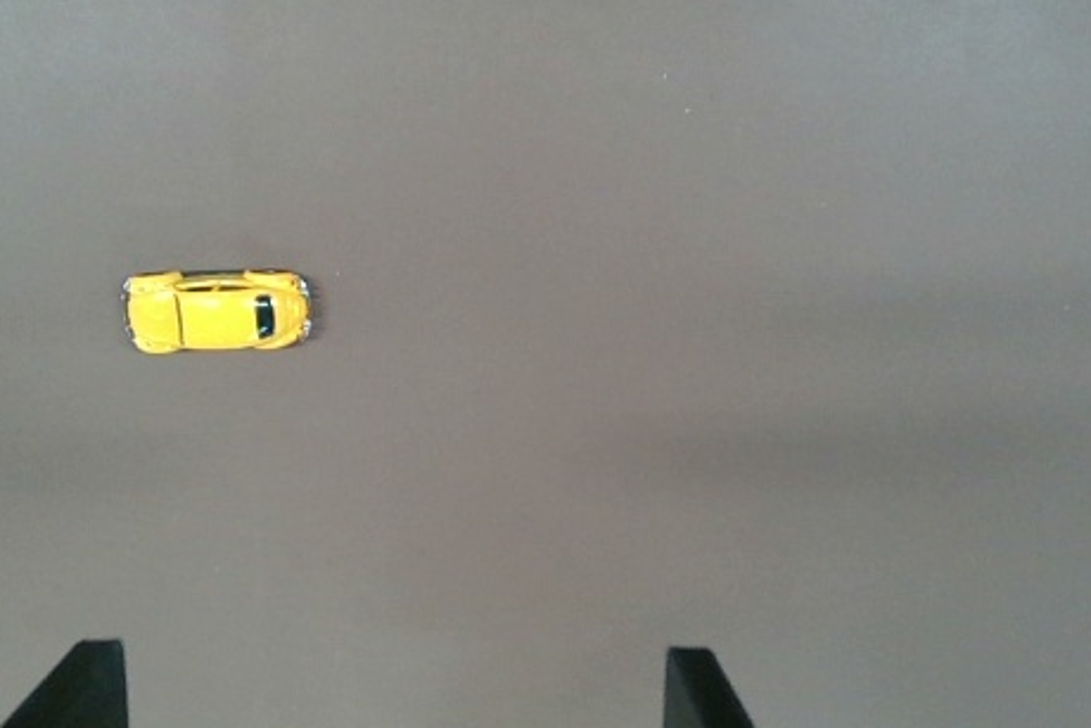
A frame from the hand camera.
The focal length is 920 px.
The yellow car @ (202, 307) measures 0.044 meters across.
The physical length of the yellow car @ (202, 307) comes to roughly 0.105 meters.
